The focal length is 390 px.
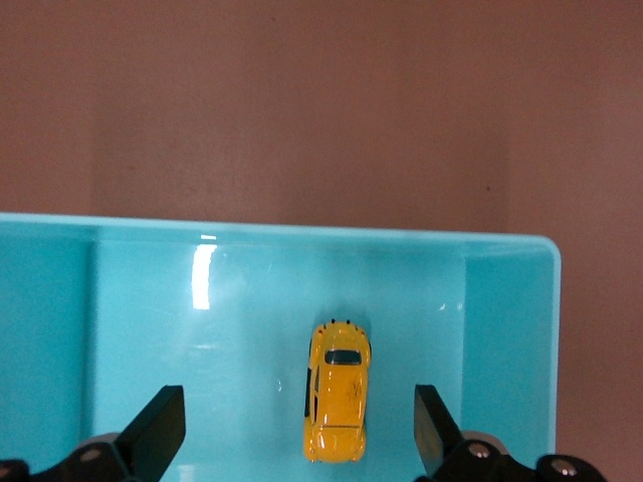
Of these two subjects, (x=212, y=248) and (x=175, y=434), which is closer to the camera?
(x=175, y=434)

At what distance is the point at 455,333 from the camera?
306 mm

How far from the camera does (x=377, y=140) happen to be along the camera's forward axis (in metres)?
0.299

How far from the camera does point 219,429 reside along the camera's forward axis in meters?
0.288

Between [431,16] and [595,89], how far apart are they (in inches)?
5.86

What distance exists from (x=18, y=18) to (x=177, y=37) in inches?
4.20

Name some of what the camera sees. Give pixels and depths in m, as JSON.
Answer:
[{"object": "car", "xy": [338, 389], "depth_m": 0.253}, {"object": "bin", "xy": [141, 301], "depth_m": 0.281}]

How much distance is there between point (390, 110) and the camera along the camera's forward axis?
30.0 centimetres

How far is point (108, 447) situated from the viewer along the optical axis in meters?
0.107

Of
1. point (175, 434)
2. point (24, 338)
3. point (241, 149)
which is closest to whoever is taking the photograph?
point (175, 434)

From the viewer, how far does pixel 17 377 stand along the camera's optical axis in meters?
0.217

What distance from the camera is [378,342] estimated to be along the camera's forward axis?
300 millimetres

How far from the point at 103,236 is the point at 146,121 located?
3.66 inches

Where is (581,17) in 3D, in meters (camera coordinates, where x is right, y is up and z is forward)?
(0.208, 0.185, 0.314)

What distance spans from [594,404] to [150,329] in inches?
14.27

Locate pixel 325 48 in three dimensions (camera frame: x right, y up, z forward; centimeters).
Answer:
(0.0, 14.9, 29.3)

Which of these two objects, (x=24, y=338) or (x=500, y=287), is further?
(x=500, y=287)

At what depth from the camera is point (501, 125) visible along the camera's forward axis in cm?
30.9
